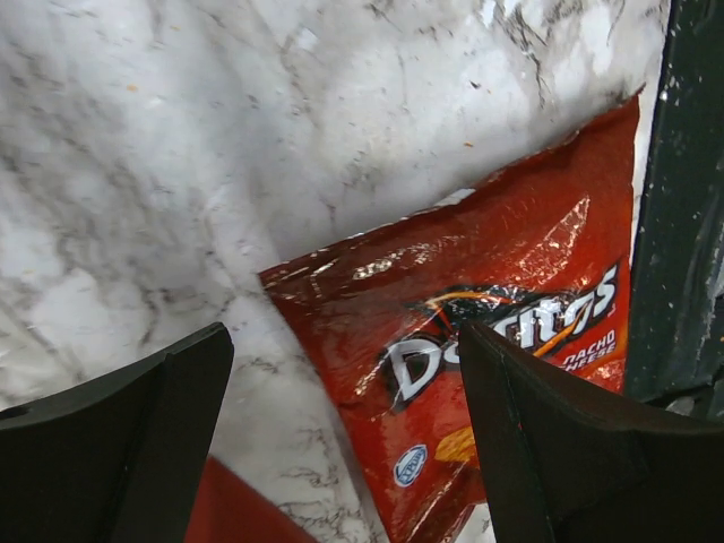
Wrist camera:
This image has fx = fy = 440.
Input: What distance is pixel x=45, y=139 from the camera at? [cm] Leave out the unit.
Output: 13.6
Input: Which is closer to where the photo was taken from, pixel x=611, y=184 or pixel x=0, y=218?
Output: pixel x=0, y=218
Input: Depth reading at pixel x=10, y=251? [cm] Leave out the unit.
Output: 14.7
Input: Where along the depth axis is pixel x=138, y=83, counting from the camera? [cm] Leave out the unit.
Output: 13.7
